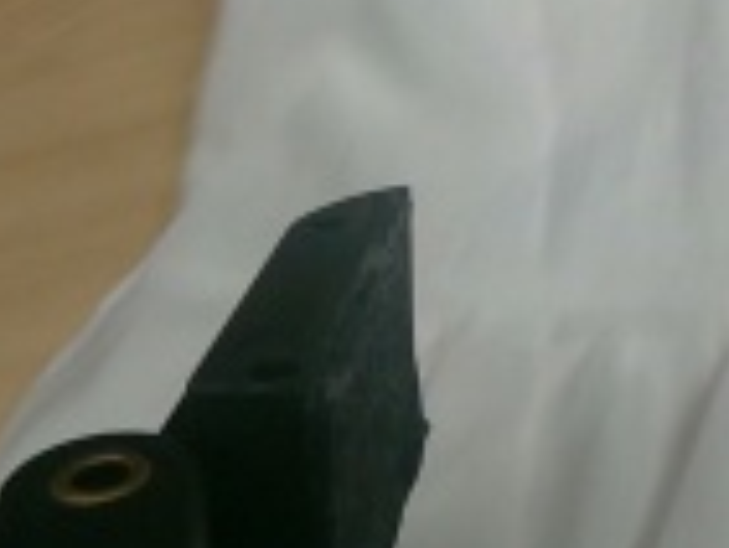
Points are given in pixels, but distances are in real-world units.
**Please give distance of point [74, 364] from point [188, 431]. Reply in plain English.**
Somewhere around 16.4 centimeters.

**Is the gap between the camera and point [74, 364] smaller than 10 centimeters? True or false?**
false

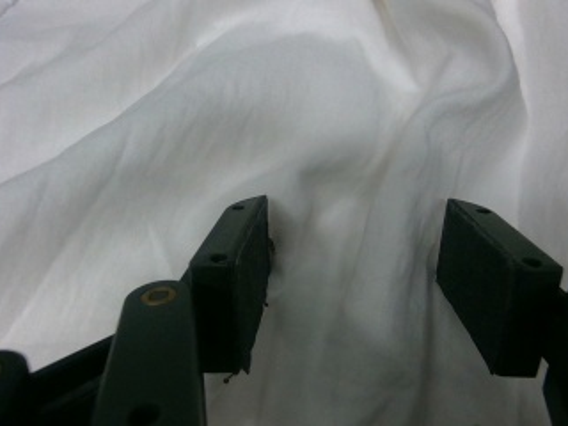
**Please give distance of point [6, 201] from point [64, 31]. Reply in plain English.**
Somewhere around 8.4 centimeters.

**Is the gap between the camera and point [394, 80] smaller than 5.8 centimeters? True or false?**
false

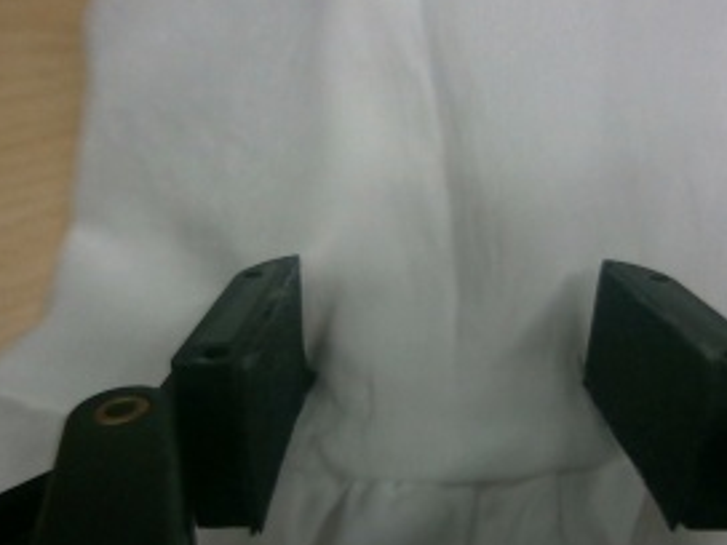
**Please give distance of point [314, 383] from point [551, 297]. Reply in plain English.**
Somewhere around 5.1 centimeters.

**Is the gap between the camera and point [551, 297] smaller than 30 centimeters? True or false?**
true

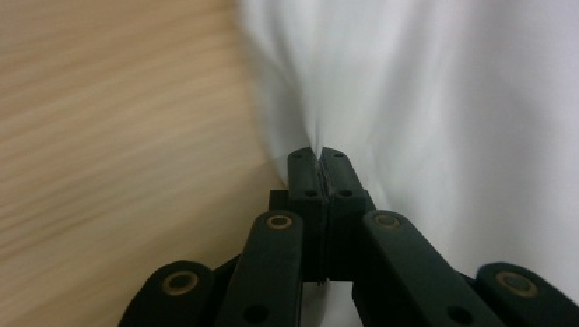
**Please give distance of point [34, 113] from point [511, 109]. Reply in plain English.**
Somewhere around 20.7 centimeters.

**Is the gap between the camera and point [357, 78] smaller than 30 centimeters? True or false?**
true

